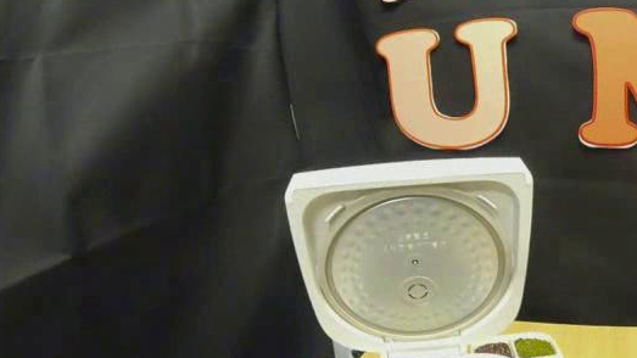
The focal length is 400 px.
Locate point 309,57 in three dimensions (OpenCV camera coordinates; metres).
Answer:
(-0.039, -0.374, 1.024)

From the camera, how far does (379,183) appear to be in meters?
0.339

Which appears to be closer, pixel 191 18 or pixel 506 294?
pixel 506 294

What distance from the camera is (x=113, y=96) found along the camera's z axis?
0.658m

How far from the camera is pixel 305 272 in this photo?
0.400 meters

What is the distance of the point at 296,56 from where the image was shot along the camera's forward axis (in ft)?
3.427

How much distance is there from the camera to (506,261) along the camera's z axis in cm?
34.5

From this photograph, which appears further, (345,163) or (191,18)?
(345,163)

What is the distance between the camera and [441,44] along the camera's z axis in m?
0.755

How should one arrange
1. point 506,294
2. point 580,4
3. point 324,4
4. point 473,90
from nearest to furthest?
point 506,294
point 580,4
point 473,90
point 324,4

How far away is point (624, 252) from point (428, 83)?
56.4 cm

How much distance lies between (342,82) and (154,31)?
503 mm

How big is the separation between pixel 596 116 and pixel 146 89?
850 mm

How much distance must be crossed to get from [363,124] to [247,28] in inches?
17.27

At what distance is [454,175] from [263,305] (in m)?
0.783

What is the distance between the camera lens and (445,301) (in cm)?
38.6

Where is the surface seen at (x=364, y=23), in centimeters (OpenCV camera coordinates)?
(9.0, -44.0, 89.8)

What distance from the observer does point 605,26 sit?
491 millimetres

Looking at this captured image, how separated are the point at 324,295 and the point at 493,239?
0.197 meters

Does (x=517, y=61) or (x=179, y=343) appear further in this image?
(x=179, y=343)

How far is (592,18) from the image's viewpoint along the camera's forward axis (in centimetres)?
50.7

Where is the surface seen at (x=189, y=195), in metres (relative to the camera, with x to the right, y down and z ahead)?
(-0.286, 0.034, 0.820)

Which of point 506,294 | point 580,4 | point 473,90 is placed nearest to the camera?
point 506,294
